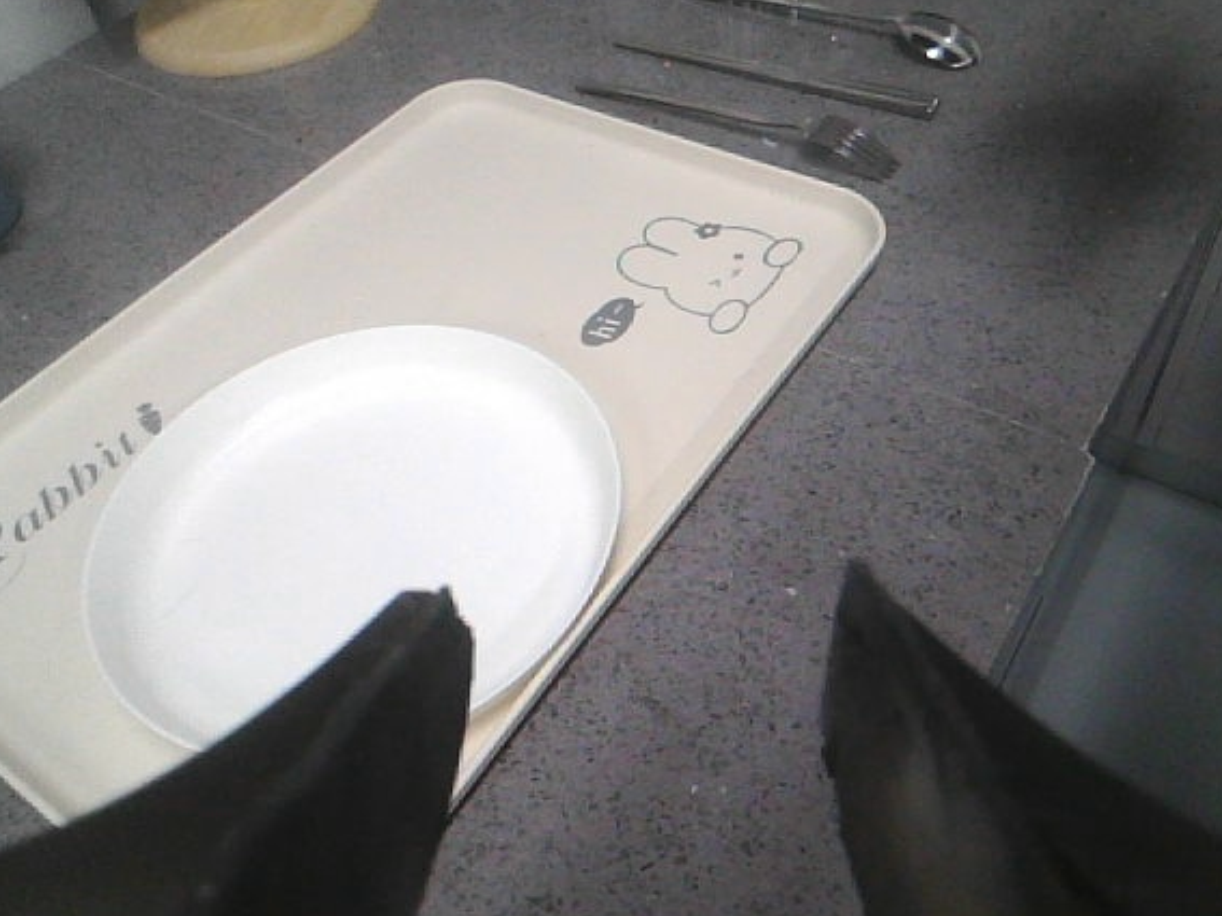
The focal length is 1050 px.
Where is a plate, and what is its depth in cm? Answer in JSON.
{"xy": [376, 462], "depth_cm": 40.1}
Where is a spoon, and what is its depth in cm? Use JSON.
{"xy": [932, 35], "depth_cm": 57.1}
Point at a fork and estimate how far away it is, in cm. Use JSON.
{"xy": [845, 143], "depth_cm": 51.9}
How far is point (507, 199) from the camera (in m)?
0.510
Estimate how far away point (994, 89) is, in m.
0.540
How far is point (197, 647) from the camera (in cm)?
35.3
